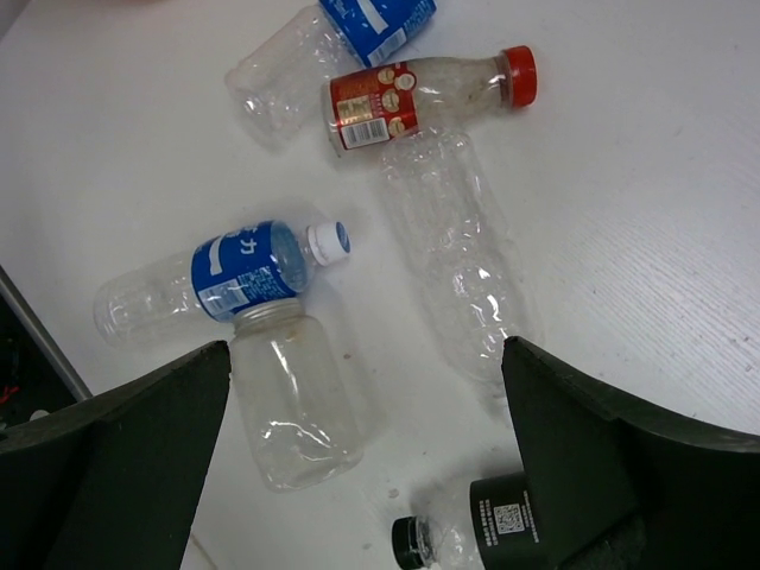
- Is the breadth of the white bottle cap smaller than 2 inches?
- Yep
